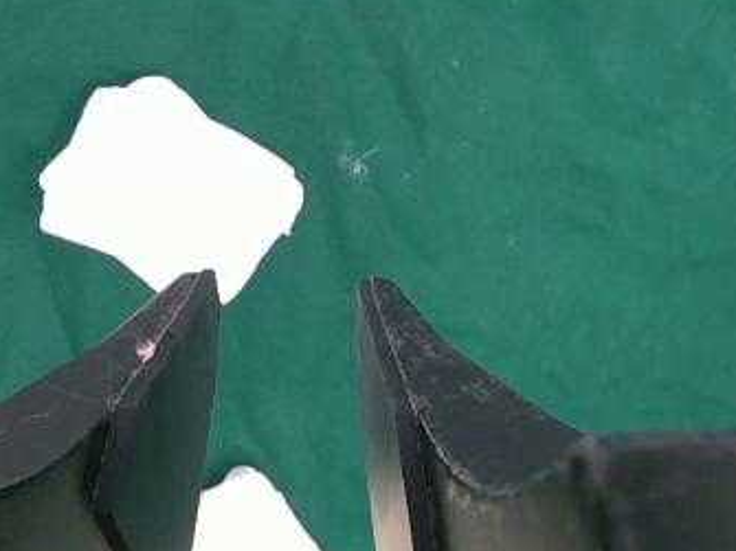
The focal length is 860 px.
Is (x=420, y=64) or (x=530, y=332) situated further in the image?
(x=530, y=332)

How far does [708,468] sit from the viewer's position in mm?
34

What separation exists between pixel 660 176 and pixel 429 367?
243mm

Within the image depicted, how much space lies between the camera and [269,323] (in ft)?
0.95

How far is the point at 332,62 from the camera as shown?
0.878ft

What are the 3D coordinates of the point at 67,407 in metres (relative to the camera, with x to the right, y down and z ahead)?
(-0.031, 0.013, 0.088)

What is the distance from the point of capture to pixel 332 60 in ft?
0.88

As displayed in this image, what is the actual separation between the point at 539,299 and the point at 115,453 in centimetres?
25.5

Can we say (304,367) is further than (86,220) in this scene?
Yes

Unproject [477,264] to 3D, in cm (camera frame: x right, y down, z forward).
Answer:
(3.8, -0.4, 30.6)

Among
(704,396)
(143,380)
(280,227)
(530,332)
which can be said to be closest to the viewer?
(143,380)

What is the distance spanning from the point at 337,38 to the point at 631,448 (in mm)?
246

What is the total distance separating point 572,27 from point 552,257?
0.08 metres

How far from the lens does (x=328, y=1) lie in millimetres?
261

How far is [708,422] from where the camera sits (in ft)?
1.18

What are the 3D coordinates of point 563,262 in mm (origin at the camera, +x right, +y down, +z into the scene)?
(70, -5, 316)

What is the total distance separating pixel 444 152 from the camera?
0.29 meters

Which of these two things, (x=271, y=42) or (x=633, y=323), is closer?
(x=271, y=42)

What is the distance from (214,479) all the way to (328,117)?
13.0 cm

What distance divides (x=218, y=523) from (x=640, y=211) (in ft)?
0.61

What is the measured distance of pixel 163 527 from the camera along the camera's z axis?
97mm

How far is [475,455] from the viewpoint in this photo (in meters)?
0.07

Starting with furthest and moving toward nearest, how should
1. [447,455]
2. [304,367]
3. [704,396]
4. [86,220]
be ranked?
1. [704,396]
2. [304,367]
3. [86,220]
4. [447,455]
